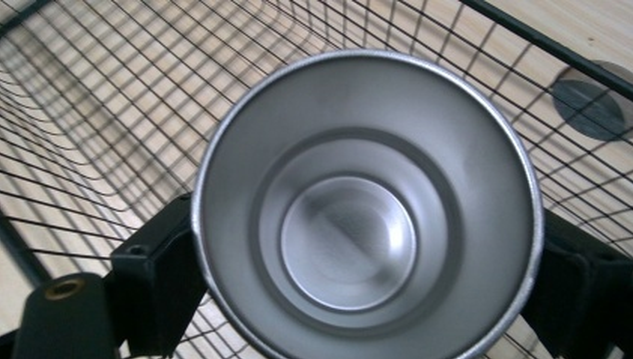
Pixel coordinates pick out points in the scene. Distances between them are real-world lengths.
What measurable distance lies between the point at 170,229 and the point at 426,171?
6.6 centimetres

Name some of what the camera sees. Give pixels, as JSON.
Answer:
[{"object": "steel cup", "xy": [352, 233]}]

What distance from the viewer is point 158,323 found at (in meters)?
0.06

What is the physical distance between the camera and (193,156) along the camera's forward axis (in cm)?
17.7

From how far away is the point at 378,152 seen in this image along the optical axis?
0.306 feet

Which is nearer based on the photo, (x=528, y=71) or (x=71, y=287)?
(x=71, y=287)

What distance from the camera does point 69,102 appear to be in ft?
0.64

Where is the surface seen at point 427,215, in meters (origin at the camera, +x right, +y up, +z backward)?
(0.032, -0.010, -0.094)

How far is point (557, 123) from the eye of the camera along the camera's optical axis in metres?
0.17

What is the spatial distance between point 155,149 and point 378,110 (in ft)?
0.47

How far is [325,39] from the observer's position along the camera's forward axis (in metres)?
0.20

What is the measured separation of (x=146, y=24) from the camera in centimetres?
20.8

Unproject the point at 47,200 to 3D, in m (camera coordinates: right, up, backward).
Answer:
(-0.145, -0.011, -0.175)

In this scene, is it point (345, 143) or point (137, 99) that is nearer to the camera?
point (345, 143)

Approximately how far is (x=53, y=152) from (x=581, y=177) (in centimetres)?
28.0

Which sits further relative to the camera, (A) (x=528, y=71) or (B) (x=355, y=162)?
(A) (x=528, y=71)

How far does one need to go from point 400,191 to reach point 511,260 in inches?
1.48

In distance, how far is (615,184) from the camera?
0.522 feet
